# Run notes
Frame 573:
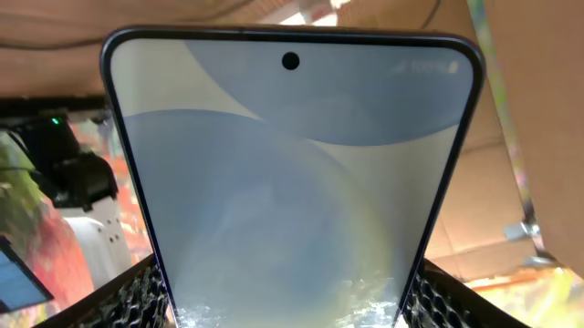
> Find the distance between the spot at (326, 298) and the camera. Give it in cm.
8.8 cm
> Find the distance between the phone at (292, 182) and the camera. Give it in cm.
6.9 cm
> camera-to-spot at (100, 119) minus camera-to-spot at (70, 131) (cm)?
10.6 cm
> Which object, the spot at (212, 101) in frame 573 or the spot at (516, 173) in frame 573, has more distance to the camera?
the spot at (516, 173) in frame 573
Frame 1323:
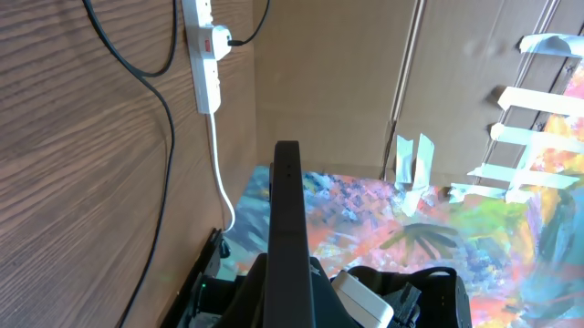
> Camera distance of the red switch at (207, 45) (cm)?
46.1 cm
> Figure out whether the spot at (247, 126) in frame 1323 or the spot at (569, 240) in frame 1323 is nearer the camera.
the spot at (247, 126) in frame 1323
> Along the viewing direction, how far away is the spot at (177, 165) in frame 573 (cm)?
6.8 cm
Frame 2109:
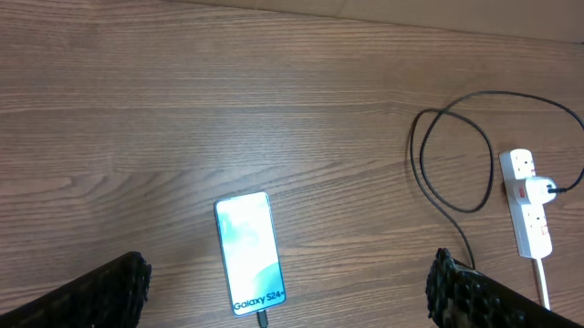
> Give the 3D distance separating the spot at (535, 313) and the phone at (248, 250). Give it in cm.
37.8 cm
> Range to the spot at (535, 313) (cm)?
6.1 cm
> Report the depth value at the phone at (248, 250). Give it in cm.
41.1 cm
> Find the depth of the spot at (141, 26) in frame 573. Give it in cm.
5.5 cm
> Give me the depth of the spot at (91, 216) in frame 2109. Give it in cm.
36.9 cm
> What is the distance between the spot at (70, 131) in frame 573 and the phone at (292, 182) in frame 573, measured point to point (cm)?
52.8 cm
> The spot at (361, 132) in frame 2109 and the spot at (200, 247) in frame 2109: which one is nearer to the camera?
the spot at (200, 247) in frame 2109
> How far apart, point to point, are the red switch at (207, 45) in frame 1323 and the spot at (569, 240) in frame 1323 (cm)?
133.7 cm
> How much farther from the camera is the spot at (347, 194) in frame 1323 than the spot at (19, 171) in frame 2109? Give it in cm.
73.6 cm
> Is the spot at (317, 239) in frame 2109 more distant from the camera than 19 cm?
yes
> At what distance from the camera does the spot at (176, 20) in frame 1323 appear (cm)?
43.6 cm
